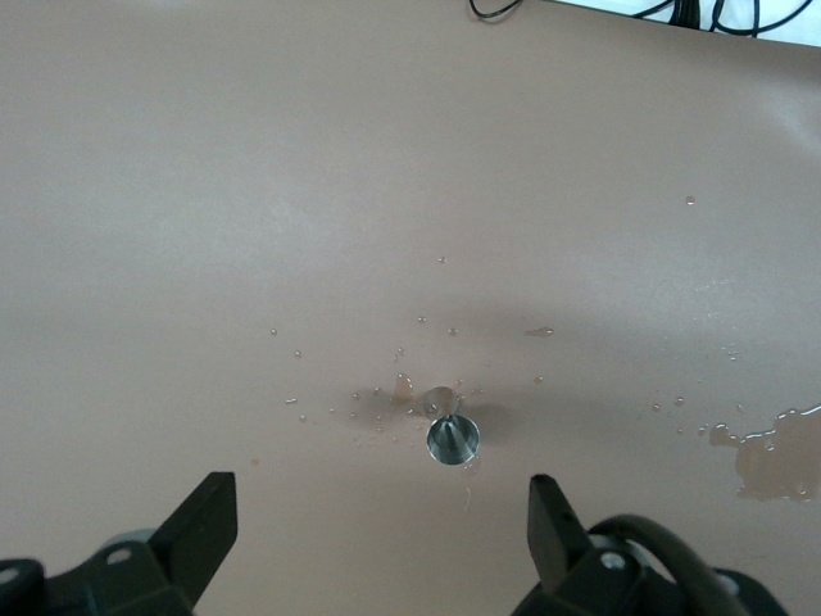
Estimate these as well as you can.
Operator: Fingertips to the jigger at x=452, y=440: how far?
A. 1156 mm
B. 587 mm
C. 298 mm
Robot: C
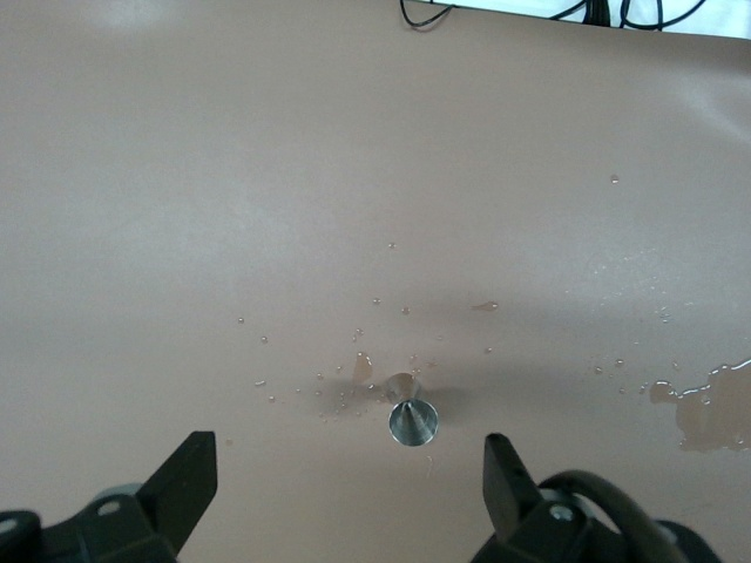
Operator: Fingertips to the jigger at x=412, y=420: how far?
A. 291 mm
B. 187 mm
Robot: A
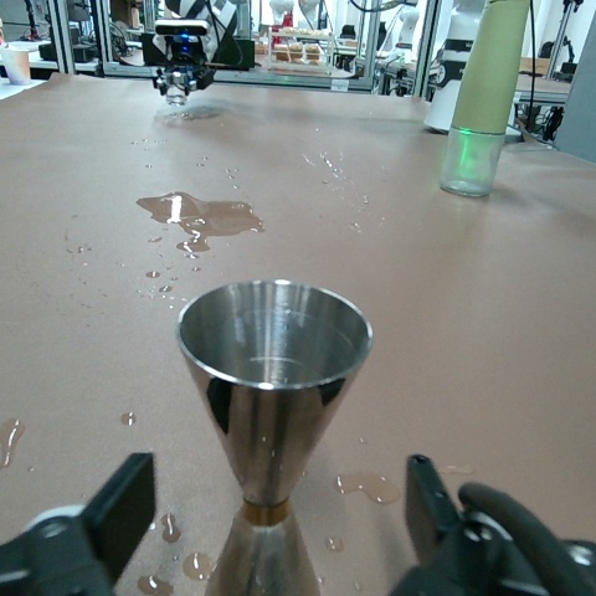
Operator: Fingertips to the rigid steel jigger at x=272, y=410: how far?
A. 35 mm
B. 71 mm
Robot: B
